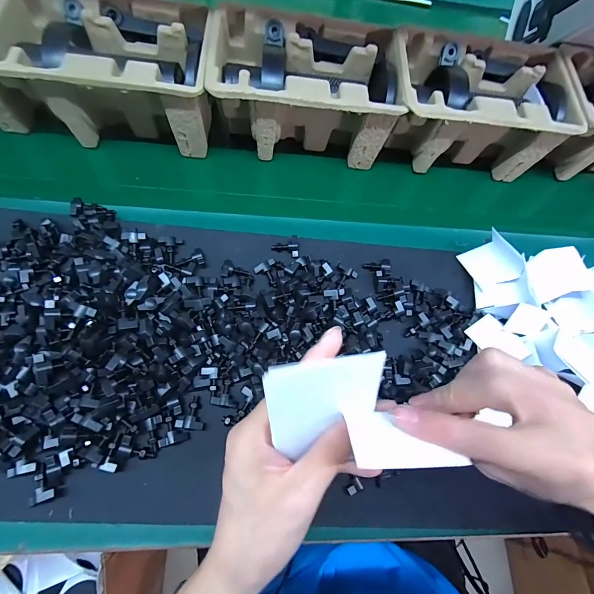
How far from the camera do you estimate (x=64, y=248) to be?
340 millimetres

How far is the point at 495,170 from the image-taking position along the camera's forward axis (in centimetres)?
48.5

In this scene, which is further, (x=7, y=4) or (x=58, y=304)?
(x=7, y=4)

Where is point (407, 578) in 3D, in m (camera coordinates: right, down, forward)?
(0.117, 0.296, 0.341)

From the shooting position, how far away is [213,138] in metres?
0.473

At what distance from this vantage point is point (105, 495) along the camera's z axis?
294 millimetres

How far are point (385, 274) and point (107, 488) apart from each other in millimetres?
351

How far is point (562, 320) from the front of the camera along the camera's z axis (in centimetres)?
39.1

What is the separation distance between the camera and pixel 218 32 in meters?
0.382

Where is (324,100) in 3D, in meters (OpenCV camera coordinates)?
(0.031, -0.215, 0.365)

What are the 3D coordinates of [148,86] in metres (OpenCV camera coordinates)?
(-0.153, -0.218, 0.349)

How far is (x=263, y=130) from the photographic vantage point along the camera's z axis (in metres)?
0.408

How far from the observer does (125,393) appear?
30.6cm

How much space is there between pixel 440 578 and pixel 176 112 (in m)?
0.616

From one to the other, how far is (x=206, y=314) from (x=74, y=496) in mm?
195

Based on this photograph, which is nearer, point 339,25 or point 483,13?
point 339,25

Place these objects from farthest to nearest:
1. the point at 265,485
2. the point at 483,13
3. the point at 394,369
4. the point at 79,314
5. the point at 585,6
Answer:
1. the point at 483,13
2. the point at 585,6
3. the point at 394,369
4. the point at 79,314
5. the point at 265,485

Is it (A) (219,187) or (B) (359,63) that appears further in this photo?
(A) (219,187)

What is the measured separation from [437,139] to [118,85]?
0.368 m

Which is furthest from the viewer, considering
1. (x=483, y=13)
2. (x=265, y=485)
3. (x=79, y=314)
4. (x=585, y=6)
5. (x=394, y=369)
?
(x=483, y=13)

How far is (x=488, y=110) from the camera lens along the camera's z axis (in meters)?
0.380

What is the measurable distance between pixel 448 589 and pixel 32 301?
52.4 cm

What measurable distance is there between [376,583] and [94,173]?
1.961ft
